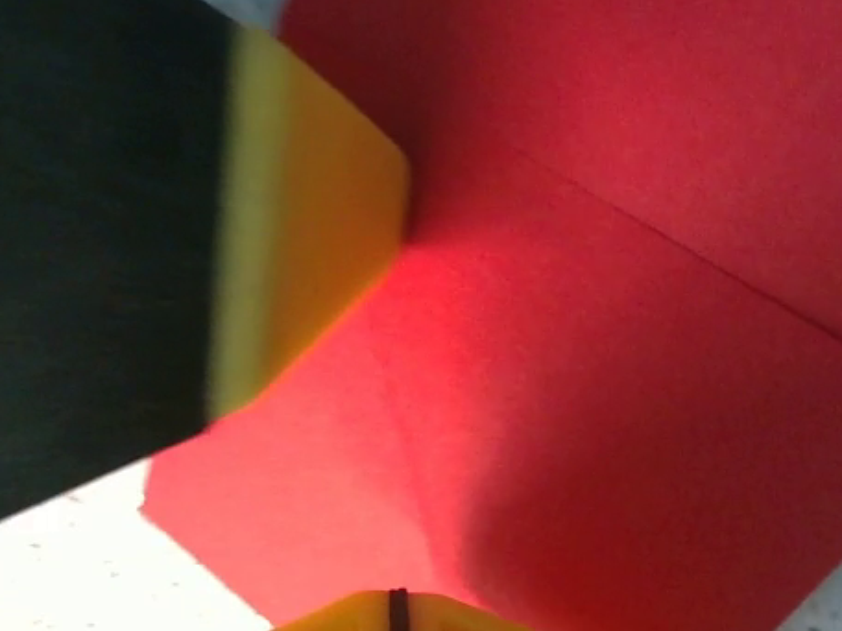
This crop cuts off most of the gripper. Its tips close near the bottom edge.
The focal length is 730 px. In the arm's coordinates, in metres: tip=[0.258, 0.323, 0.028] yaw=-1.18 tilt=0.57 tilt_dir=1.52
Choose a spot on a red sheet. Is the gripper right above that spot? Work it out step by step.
Red sheet: pixel (660, 355)
Where the gripper would land: (458, 571)
Offset right in the picture ≈ 0.027 m
Offset up in the picture ≈ 0.036 m
Picture right, in the arm's axes = (cos(yaw), sin(yaw)) = (cos(-1.18), sin(-1.18)) = (0.381, -0.925)
Picture up, in the arm's axes = (-sin(yaw), cos(yaw)) = (0.925, 0.381)
Move = offset right · picture right + offset up · picture up = 0.027 · (0.381, -0.925) + 0.036 · (0.925, 0.381) = (0.044, -0.011) m
Goal = tip + move = (0.258, 0.323) + (0.044, -0.011) = (0.302, 0.312) m
Length of the move = √(0.044² + (-0.011)²) = 0.045 m
Lined up (within 0.02 m)? 0.045 ≥ 0.02, so no
